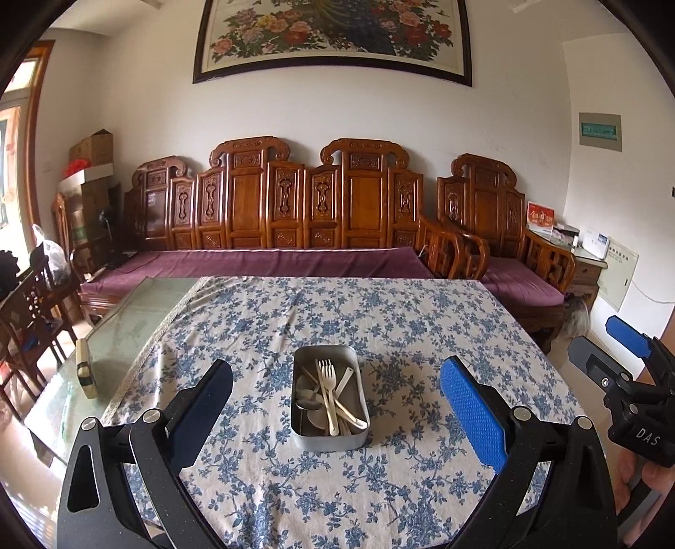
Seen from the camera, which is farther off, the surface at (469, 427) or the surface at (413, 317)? The surface at (413, 317)
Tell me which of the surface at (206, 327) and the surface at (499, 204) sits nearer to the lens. The surface at (206, 327)
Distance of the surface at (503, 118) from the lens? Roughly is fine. 1238 millimetres
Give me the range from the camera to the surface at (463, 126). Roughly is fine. 1299 millimetres
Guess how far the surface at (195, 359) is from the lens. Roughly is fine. 527 millimetres
